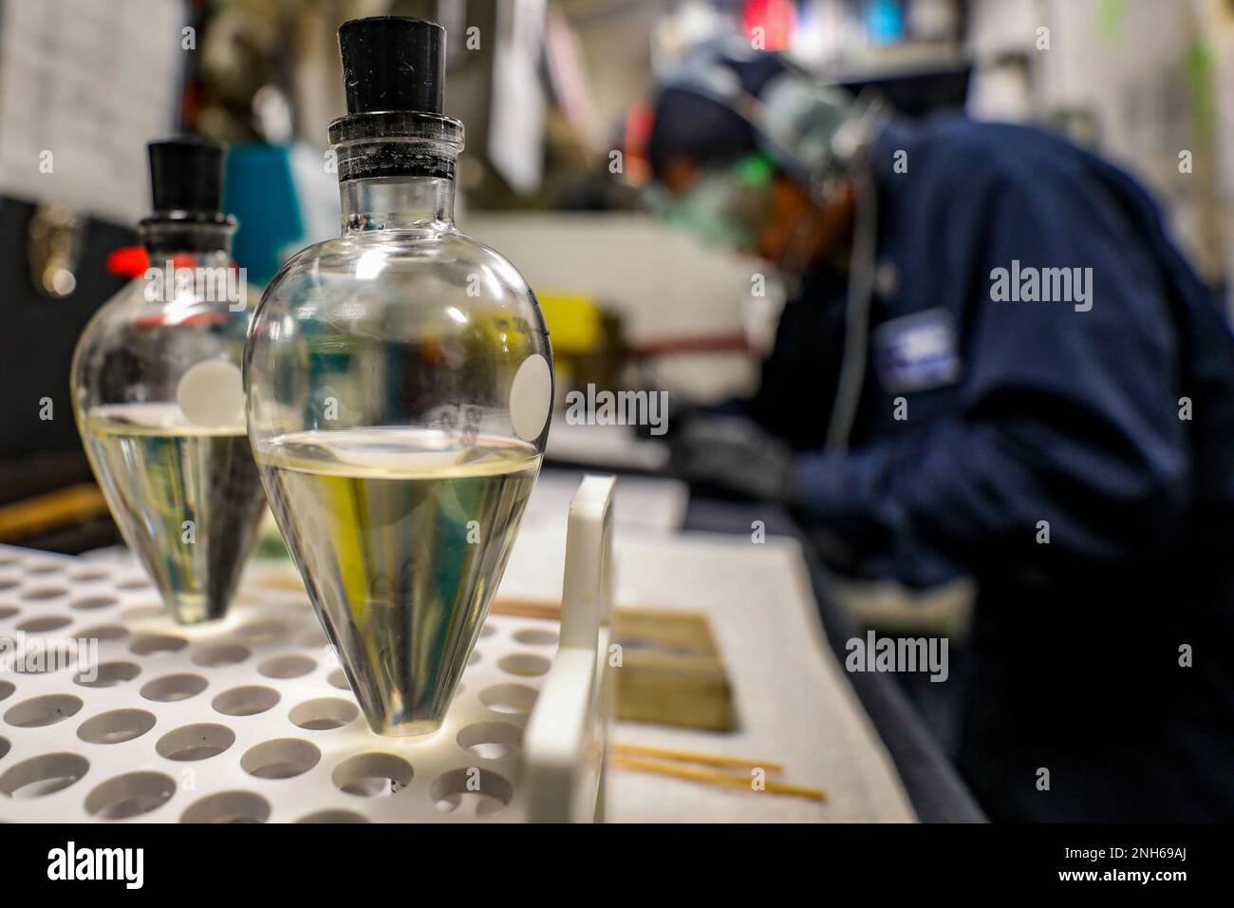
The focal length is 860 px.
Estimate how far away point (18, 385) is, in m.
0.516
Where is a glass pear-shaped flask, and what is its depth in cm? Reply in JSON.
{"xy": [398, 393], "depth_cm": 20.3}
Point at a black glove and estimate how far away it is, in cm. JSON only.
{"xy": [733, 457], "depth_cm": 90.8}
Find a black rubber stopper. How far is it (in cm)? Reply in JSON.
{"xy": [393, 65], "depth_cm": 20.4}
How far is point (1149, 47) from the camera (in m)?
1.212
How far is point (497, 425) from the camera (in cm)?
21.4
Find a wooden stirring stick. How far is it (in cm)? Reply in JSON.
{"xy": [714, 776], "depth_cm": 32.2}
